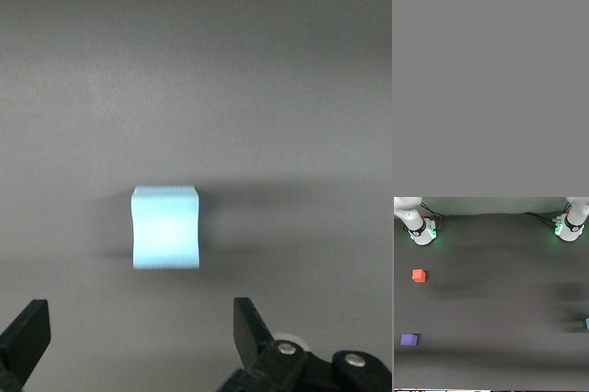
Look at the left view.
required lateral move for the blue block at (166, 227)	right
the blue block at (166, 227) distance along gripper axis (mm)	109
